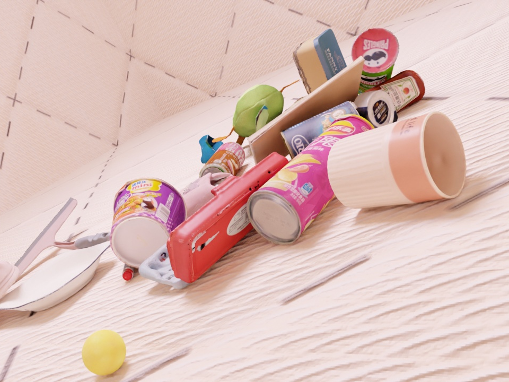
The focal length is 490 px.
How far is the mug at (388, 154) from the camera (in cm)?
49.6
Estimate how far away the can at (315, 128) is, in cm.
71.7
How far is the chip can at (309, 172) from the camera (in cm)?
58.8
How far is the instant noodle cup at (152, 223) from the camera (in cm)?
68.8
